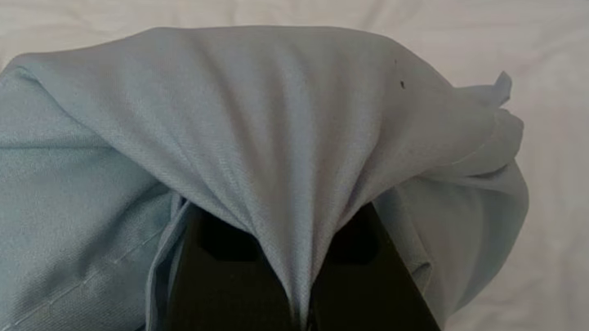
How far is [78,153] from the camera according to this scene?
0.409ft

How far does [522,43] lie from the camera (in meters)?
0.779

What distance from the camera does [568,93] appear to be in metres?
0.712

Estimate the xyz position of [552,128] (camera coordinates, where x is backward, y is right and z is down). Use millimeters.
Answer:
(-676, 311, -46)

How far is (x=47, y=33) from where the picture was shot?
0.903 meters

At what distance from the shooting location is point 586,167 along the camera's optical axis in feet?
2.091

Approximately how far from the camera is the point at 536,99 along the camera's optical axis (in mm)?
710

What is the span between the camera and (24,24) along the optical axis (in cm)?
92.7

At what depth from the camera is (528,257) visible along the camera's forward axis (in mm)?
568

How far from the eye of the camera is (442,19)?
0.832 meters
